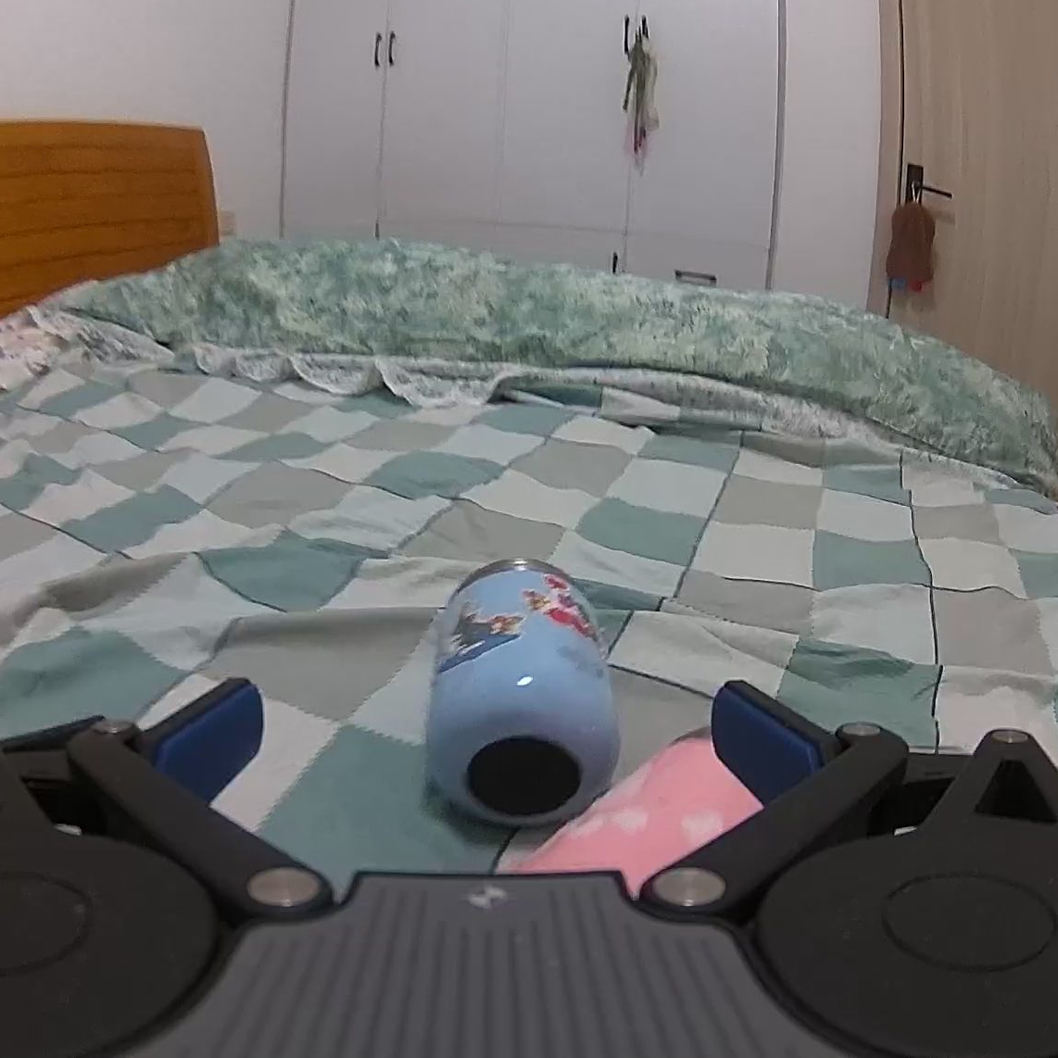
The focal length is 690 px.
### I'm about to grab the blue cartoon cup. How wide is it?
About 2.8 inches across.

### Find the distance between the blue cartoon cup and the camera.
9.8 inches, roughly.

